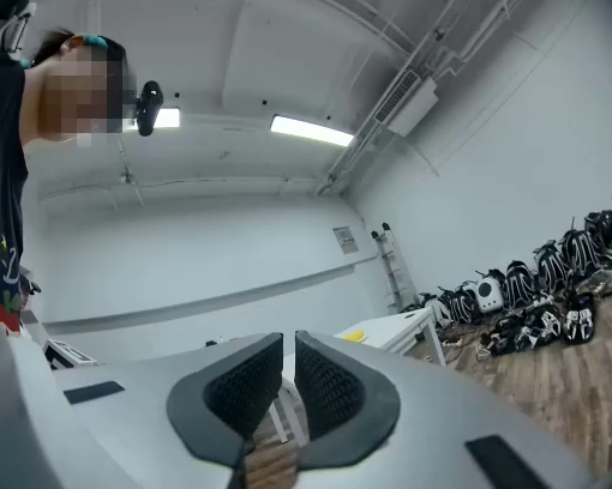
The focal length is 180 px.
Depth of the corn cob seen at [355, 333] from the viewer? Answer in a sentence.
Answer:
The depth is 3.1 feet.
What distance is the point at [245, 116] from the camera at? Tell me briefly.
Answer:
6.2 feet from the camera.
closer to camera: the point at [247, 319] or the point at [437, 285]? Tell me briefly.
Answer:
Looks like the point at [247, 319].
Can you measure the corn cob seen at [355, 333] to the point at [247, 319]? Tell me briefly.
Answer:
5.9 feet or so.
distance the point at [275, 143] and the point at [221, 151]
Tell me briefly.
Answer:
Estimated: 2.7 feet.
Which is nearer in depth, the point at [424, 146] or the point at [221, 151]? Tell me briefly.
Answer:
The point at [221, 151], I think.
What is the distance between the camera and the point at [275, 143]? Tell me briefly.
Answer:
Depth: 8.4 feet.
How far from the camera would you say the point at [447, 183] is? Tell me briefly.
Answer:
Estimated at 8.4 feet.
